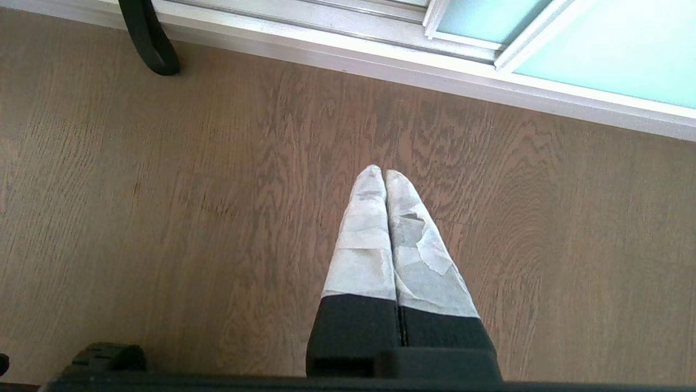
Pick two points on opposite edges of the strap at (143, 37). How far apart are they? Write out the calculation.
Actual size ≈ 5.0 cm
Endpoints: (133, 43), (162, 29)
Size in pixels = √((162 − 133)² + (43 − 29)²) = 32 px
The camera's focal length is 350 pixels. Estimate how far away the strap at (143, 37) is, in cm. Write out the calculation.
Distance from the camera = focal length × actual size ÷ size in pixels = 350 × 5.0 ÷ 32 = 54.7 cm
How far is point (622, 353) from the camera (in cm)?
63.3
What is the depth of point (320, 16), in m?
0.555
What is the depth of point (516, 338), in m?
0.625
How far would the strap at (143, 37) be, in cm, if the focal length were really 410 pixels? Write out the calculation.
Distance from the camera = focal length × actual size ÷ size in pixels = 410 × 5.0 ÷ 32 = 64.1 cm
